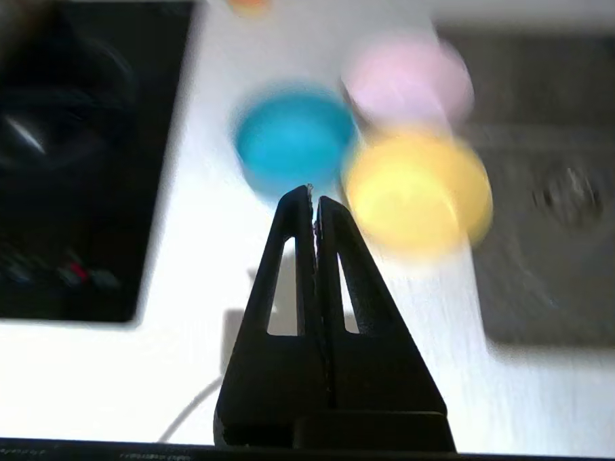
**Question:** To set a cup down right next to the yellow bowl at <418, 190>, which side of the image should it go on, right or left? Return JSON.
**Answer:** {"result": "right"}

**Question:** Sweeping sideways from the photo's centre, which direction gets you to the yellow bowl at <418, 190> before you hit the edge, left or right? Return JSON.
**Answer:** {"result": "right"}

